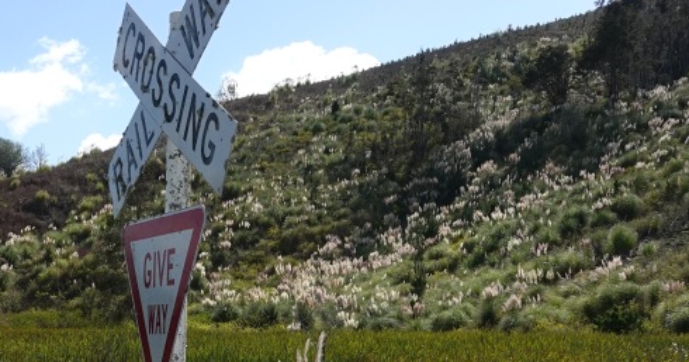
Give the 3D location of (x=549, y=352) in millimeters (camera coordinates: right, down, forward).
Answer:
(3382, 2902, 16738)

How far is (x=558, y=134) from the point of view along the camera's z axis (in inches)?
1943

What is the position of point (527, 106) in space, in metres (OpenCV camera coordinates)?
(9.75, -3.92, 55.48)

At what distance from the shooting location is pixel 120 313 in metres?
32.6

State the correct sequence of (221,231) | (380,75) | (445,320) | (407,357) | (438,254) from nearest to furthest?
(407,357) → (445,320) → (438,254) → (221,231) → (380,75)

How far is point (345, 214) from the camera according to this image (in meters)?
48.0

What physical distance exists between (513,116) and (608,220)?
57.2ft

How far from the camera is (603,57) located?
5468 centimetres

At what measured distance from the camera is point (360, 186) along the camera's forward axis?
50958 millimetres

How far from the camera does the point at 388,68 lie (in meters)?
81.4

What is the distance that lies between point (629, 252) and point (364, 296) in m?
8.83

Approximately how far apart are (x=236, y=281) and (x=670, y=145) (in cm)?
1866

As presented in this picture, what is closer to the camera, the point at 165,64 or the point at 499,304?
the point at 165,64

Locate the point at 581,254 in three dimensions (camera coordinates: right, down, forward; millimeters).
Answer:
(7903, 2556, 34346)

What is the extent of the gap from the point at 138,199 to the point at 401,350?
27189mm

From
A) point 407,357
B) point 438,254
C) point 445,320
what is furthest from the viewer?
point 438,254

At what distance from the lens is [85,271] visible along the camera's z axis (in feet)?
131

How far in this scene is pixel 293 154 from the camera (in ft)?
198

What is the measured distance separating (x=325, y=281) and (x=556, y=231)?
8.65 meters

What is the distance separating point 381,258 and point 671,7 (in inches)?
1232

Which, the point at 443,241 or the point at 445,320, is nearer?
the point at 445,320

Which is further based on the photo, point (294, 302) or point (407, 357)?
point (294, 302)

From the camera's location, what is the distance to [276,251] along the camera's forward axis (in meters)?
45.7
